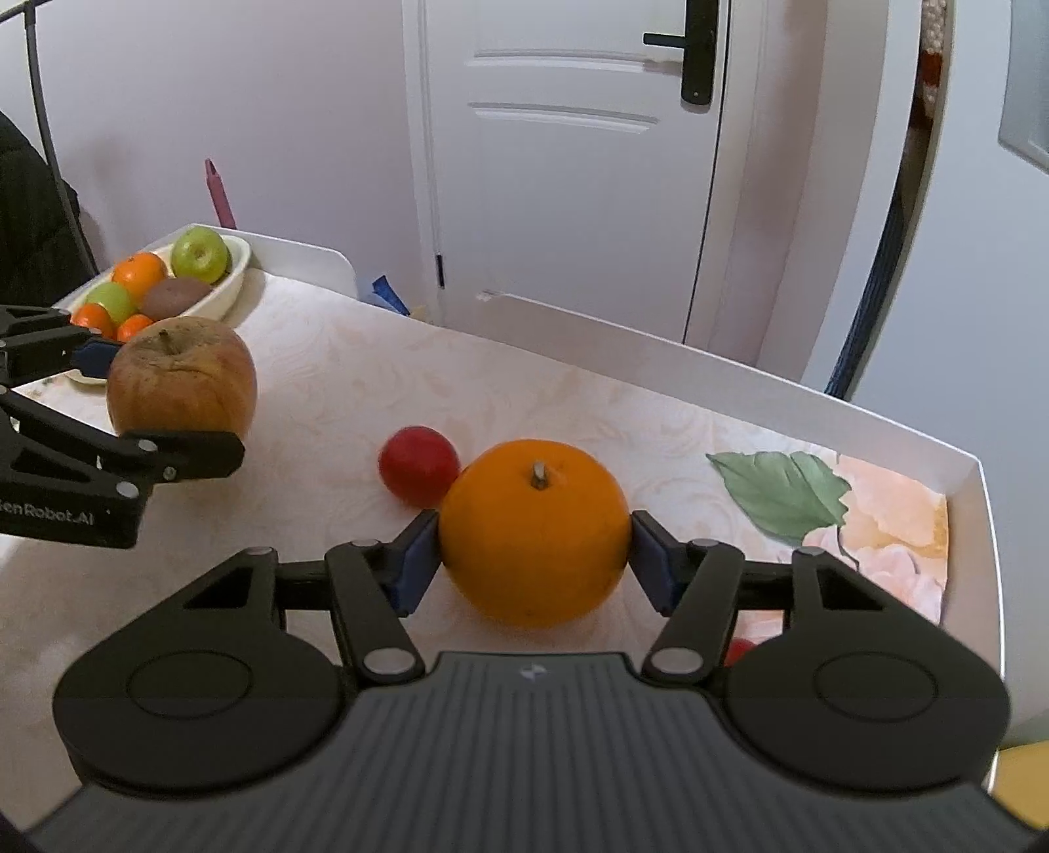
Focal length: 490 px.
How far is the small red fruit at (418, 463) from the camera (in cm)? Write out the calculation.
True span ≈ 3.1 cm
Edges: (396, 497), (439, 433)
Apparent span = sqrt((439 - 396)^2 + (497 - 433)^2) = 77 px
Depth = focal length * true span / apparent span = 490 * 3.1 / 77 = 19.7 cm
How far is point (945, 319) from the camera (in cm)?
19.4
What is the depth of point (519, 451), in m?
0.132
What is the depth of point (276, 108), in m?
0.802
